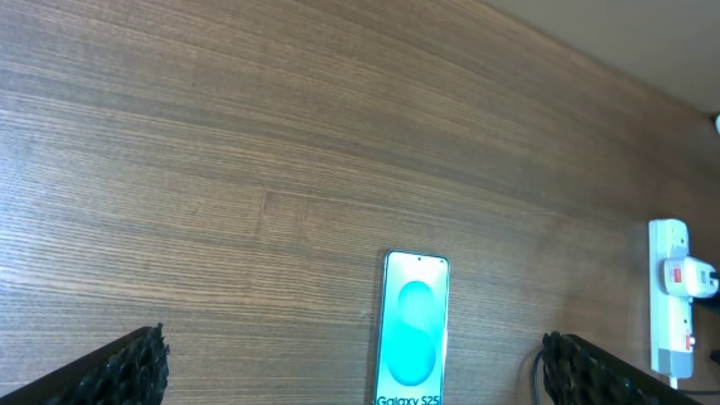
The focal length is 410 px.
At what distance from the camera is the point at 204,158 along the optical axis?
0.331 metres

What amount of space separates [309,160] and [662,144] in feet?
1.856

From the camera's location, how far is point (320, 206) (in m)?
0.366

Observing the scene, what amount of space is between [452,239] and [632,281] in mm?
298

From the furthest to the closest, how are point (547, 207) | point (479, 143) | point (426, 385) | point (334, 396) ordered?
1. point (547, 207)
2. point (479, 143)
3. point (426, 385)
4. point (334, 396)

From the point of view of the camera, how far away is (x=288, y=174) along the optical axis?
1.176 ft

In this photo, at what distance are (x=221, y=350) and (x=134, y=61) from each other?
235 millimetres

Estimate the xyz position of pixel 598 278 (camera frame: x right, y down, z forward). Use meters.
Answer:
(0.300, 0.095, 0.506)

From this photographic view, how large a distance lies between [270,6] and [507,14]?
0.305 meters

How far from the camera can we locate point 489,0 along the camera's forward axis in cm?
49.4

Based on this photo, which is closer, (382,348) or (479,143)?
(382,348)

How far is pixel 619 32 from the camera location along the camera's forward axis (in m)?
0.522

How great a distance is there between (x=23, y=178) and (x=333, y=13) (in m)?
0.294

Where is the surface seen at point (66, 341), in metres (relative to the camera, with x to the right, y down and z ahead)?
(-0.198, 0.094, 0.274)

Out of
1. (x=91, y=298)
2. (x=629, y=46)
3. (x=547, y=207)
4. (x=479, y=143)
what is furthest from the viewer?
(x=629, y=46)

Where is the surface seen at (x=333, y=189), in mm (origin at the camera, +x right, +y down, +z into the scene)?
(-24, -11, 374)

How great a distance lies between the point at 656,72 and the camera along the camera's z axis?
0.594 metres

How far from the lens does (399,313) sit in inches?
14.70

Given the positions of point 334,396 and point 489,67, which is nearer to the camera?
point 334,396

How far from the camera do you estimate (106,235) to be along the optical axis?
294 millimetres

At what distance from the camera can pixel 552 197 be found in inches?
19.44

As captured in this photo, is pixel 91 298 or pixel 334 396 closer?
pixel 91 298

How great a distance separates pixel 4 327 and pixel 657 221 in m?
0.711
